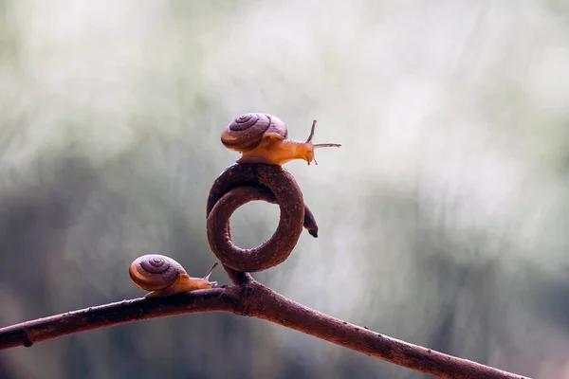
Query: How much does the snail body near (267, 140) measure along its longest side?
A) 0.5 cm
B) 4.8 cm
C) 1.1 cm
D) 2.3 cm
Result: D
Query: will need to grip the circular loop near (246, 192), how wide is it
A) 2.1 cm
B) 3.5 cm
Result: A
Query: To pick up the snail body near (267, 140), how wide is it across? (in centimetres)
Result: 0.9 cm.
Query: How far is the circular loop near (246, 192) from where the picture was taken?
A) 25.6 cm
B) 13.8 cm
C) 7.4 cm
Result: B
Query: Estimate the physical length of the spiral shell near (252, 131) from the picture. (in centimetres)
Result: 1.2 cm.
